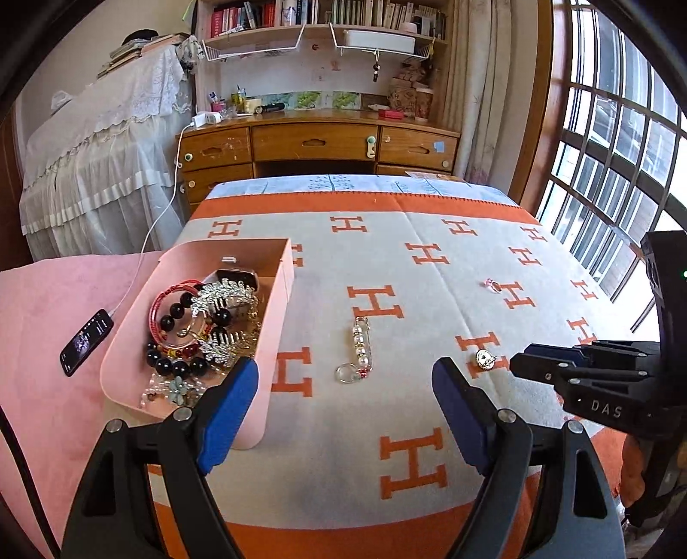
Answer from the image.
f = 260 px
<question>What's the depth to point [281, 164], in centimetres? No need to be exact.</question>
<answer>98</answer>
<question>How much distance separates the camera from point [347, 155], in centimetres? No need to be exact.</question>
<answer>94</answer>
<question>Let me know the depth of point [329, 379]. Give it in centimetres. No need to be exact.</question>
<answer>19</answer>
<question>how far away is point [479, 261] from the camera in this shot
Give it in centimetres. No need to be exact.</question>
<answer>31</answer>
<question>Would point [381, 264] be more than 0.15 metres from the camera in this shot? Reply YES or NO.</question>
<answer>YES</answer>
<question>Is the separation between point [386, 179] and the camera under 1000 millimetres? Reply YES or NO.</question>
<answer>YES</answer>
